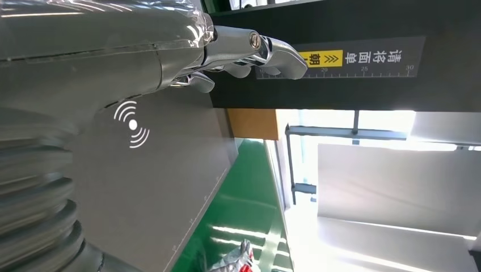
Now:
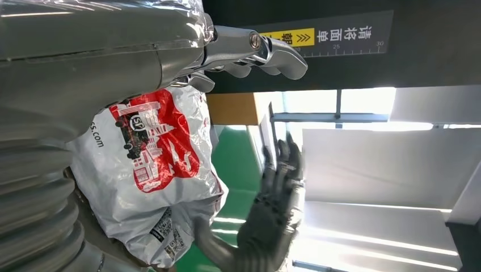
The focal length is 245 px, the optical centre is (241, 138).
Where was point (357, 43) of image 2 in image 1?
[386, 66]
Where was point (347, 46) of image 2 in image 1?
[375, 68]
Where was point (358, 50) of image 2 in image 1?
[387, 73]
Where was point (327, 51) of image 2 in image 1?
[354, 72]
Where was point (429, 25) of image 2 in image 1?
[463, 52]
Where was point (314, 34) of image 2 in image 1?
[342, 56]
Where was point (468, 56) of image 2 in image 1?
out of view
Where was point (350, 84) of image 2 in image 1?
[376, 105]
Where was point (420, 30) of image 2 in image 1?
[453, 56]
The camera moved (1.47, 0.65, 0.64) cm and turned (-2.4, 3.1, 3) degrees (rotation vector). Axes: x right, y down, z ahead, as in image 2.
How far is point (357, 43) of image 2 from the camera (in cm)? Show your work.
In image 1: (386, 66)
Lens distortion: small
With the camera's turn undone = (386, 66) rotated by (2.4, -3.1, -3) degrees = (366, 50)
Disparity in x = 366 - 357 = 9 px, too small to triangulate
Depth by eye ≈ 29.7 cm
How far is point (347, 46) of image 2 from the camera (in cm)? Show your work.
In image 1: (375, 68)
Lens distortion: small
With the camera's turn undone = (375, 68) rotated by (2.4, -3.1, -3) degrees = (356, 52)
Disparity in x = 356 - 347 = 9 px, too small to triangulate
Depth by eye ≈ 30.3 cm
